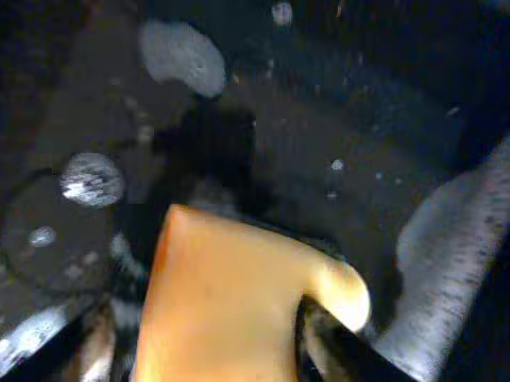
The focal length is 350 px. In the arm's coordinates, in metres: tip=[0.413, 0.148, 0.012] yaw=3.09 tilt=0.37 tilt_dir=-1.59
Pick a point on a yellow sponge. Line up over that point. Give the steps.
Yellow sponge: pixel (231, 270)
Where the gripper would land: (203, 313)
Gap right in the image ≈ 0.007 m
Gap up in the image ≈ 0.016 m
Image right, in the arm's axes = (cos(yaw), sin(yaw)) = (cos(3.09), sin(3.09)) = (-0.999, 0.052)
Image up, in the arm's axes = (-sin(yaw), cos(yaw)) = (-0.052, -0.999)
Move = gap right * image right + gap up * image up = 0.007 * (-0.999, 0.052) + 0.016 * (-0.052, -0.999) = (-0.008, -0.016) m
Target = tip + move = (0.413, 0.148) + (-0.008, -0.016) = (0.405, 0.132) m
Length of the move = sqrt((-0.008)^2 + (-0.016)^2) = 0.018 m
Lined up already (within 0.02 m)? 0.018 < 0.02, so yes
